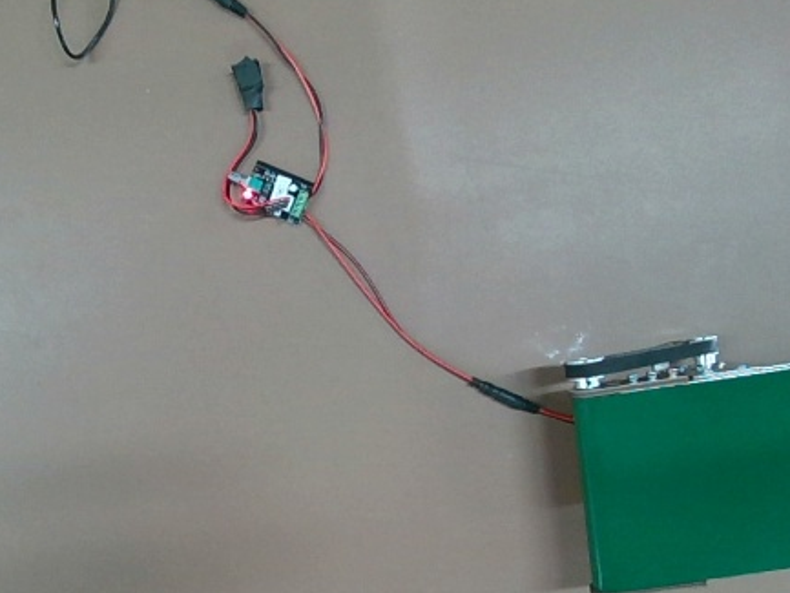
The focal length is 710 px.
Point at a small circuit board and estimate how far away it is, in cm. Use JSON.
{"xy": [280, 188], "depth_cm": 54.9}
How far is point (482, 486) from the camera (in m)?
0.586
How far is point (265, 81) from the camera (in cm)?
54.9
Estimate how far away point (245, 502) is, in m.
0.595
